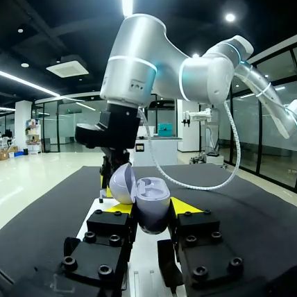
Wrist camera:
The distance between the camera and pixel [239, 105] comes out to 2.94 m.
From the lens, pixel [102, 68] is about 3.59 m away.
Looking through the camera, the open earbud case at [146, 201] is about 0.11 m away.
